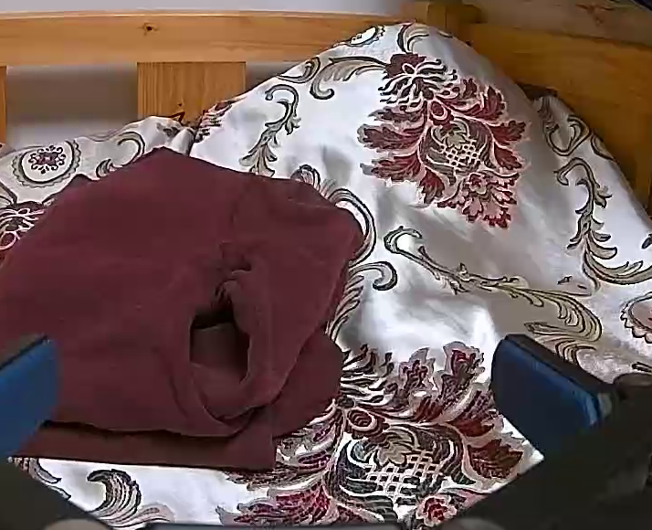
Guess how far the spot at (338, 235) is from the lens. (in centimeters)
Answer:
41.3 cm.
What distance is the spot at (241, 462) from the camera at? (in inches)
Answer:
12.7 in.
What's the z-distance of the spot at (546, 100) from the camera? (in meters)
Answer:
0.623 m.
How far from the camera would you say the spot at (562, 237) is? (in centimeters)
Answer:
51.0 cm.
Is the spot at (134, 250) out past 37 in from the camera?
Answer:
No.
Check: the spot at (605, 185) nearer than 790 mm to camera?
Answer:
Yes.
